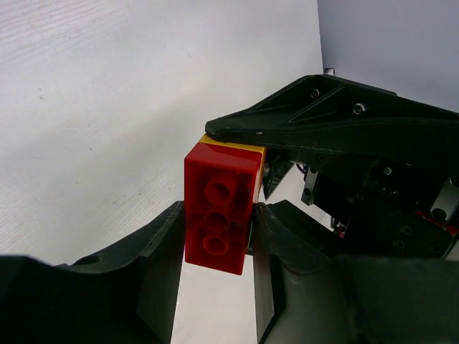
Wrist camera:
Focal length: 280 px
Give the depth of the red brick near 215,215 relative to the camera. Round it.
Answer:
The picture puts the red brick near 215,215 at a depth of 14 centimetres.
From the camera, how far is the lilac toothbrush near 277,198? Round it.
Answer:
I can't tell, because I don't see any lilac toothbrush.
